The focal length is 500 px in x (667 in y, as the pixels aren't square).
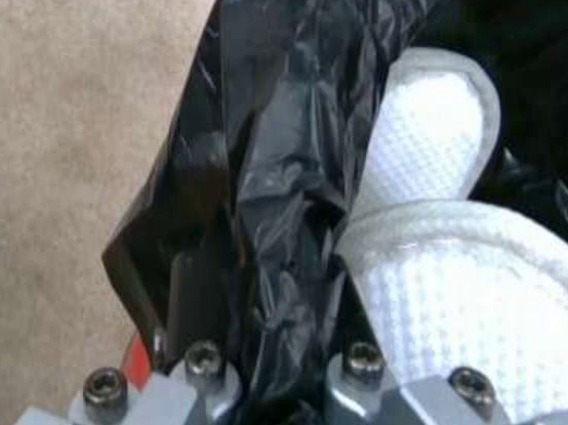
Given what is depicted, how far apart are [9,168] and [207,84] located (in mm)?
500

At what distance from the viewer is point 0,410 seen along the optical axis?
423 mm

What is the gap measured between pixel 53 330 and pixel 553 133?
442mm

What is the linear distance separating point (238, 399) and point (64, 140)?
0.55 metres

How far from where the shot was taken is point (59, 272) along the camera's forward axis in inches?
19.80

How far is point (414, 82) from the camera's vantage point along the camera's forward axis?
0.17 meters

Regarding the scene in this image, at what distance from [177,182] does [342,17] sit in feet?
0.15

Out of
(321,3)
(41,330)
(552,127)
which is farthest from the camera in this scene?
(41,330)

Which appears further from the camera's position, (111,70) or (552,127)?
(111,70)

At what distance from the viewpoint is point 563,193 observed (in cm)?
21.9

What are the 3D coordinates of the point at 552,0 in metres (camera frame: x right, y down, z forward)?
(0.086, -0.052, 0.182)

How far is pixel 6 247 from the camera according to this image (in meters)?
0.49

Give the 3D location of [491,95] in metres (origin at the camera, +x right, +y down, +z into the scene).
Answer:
(0.068, -0.029, 0.181)

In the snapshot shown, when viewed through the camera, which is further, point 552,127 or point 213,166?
point 552,127

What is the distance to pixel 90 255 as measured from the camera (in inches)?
20.78

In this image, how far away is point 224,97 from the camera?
4.11 inches

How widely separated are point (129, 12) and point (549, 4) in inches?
24.63

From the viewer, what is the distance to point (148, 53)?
0.69 meters

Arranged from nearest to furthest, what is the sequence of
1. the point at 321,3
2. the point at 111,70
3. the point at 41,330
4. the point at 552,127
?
1. the point at 321,3
2. the point at 552,127
3. the point at 41,330
4. the point at 111,70

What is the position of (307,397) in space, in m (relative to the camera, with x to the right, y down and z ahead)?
(0.004, 0.026, 0.093)

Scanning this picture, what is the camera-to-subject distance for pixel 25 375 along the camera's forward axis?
1.463ft

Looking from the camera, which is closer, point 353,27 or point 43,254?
point 353,27
